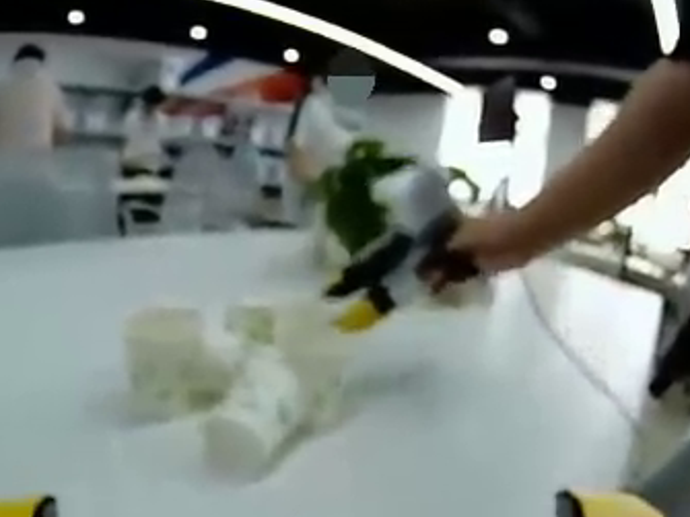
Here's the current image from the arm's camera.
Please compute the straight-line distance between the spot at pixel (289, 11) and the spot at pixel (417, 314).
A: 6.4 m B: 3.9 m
B
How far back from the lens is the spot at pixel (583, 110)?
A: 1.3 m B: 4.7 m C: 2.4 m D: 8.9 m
B
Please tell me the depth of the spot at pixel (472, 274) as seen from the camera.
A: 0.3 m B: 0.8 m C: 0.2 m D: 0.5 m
D
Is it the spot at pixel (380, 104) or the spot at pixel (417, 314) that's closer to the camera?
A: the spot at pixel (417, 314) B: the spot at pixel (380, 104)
A
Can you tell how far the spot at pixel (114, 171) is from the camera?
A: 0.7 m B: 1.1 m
B
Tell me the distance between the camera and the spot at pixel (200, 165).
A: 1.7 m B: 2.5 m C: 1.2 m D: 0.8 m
B
